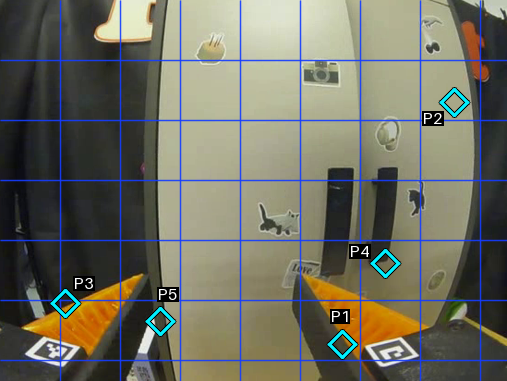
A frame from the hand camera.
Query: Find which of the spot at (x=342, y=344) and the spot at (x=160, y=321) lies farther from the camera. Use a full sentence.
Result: For the spot at (x=342, y=344) versus the spot at (x=160, y=321), the deeper object is the spot at (x=160, y=321).
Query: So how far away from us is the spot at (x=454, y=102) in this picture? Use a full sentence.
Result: Relative to the camera, the spot at (x=454, y=102) sits at a depth of 40.0 centimeters.
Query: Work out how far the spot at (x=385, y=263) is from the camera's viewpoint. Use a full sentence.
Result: The camera is separated from the spot at (x=385, y=263) by 42.4 centimeters.
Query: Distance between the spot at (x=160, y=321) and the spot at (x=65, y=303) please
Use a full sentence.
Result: The distance of the spot at (x=160, y=321) from the spot at (x=65, y=303) is about 54.2 centimeters.
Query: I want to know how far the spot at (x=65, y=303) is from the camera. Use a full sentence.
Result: From the lens, the spot at (x=65, y=303) is about 69.5 centimeters away.
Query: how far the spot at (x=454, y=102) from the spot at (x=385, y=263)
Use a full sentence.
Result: The real-world distance between the spot at (x=454, y=102) and the spot at (x=385, y=263) is approximately 32.2 centimeters.
